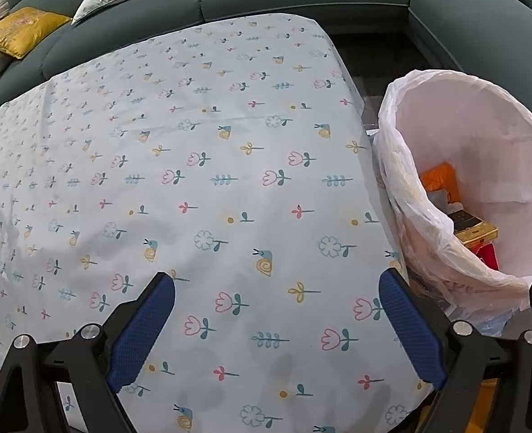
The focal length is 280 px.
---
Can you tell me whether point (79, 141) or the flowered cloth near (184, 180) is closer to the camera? The flowered cloth near (184, 180).
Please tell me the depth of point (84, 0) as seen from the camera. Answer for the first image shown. 68.4cm.
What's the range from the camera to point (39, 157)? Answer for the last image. 30.7cm.
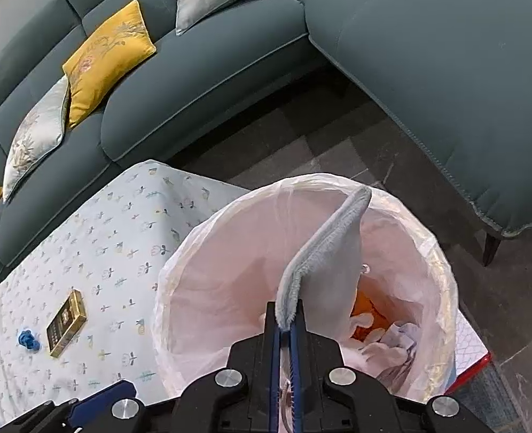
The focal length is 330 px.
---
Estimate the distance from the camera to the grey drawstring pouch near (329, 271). 13.4cm.
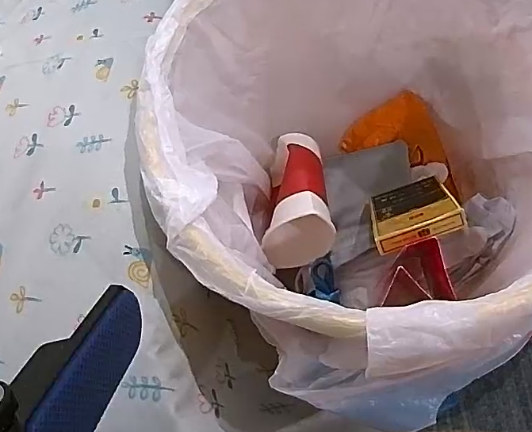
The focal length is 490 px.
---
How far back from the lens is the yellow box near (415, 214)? 29.8cm.
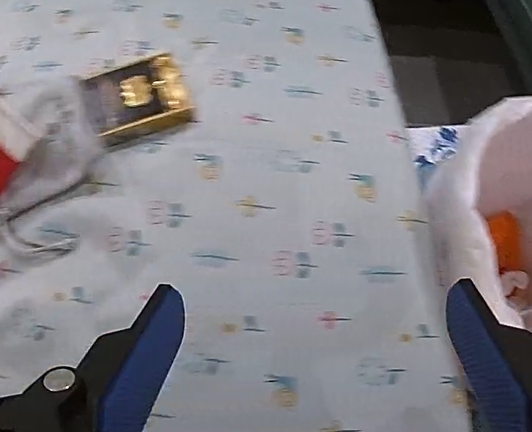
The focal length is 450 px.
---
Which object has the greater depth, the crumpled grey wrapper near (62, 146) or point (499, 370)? The crumpled grey wrapper near (62, 146).
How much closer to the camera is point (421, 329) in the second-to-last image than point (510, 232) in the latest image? 25.6cm.
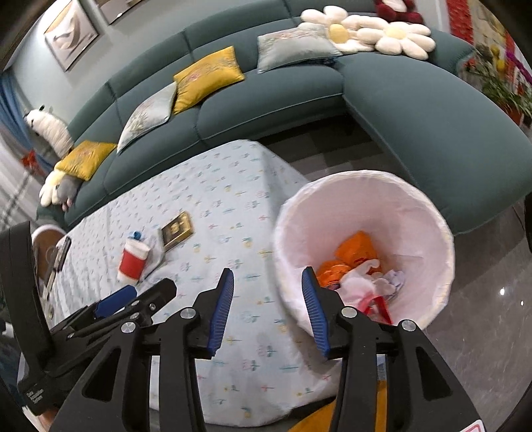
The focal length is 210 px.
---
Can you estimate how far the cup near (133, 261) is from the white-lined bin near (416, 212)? 50.1cm.
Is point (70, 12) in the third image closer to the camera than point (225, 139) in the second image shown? Yes.
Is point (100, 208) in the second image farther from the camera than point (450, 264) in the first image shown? Yes.
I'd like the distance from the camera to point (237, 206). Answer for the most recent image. 36.6cm.
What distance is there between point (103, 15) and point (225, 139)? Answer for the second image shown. 80.3cm.
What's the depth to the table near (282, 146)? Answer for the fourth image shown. 28.6cm.
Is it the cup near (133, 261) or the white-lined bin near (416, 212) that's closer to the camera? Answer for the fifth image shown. The white-lined bin.
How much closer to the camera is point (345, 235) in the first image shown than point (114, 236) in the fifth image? 26.6cm.
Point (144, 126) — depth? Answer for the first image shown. 29.2cm.
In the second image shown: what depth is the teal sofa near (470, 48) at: 38.6cm.
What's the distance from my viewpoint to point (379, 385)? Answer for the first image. 15.2cm.
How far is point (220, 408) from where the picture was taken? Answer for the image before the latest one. 22.0cm.
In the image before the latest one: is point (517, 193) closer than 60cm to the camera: Yes.
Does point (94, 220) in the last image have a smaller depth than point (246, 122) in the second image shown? Yes.
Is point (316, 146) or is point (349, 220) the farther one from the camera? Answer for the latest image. Point (316, 146).
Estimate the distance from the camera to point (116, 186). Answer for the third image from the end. 24.8cm.
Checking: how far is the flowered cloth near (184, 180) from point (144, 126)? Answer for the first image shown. 10.8cm.
